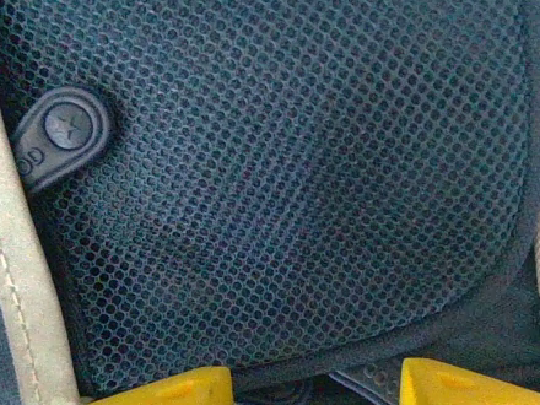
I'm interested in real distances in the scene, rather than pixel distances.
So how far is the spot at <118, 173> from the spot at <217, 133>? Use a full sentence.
The estimated distance from the spot at <217, 133> to the spot at <118, 173> is 2.1 centimetres.
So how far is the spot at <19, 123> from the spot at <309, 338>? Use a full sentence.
The estimated distance from the spot at <309, 338> to the spot at <19, 123> is 7.2 centimetres.
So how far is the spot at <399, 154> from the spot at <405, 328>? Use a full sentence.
The estimated distance from the spot at <405, 328> to the spot at <399, 154> is 3.7 centimetres.
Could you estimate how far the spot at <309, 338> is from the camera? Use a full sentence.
Measured from the camera, the spot at <309, 338> is 10.1 centimetres away.
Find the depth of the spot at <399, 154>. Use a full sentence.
The spot at <399, 154> appears at a camera distance of 9.5 centimetres.
